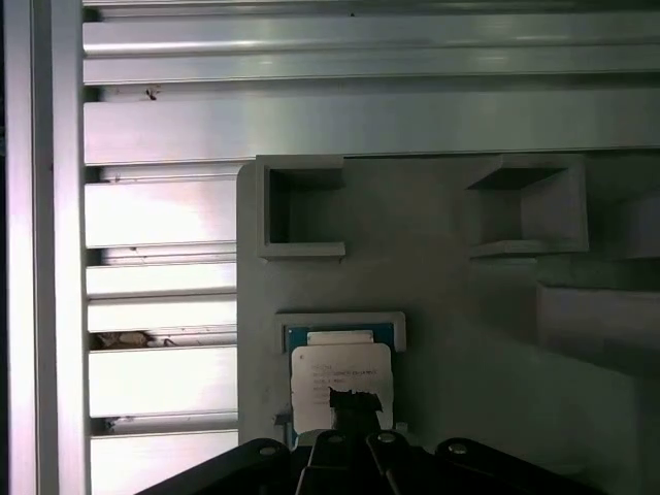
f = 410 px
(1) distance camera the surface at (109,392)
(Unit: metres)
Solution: 0.191 metres
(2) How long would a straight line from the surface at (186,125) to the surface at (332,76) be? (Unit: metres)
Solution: 0.076 metres
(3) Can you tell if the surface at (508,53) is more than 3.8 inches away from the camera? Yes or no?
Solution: yes
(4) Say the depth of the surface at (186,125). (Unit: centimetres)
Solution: 19.7 centimetres
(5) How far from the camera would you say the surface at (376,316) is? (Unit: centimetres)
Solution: 17.8 centimetres
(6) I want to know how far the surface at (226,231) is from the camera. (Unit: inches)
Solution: 7.7 inches
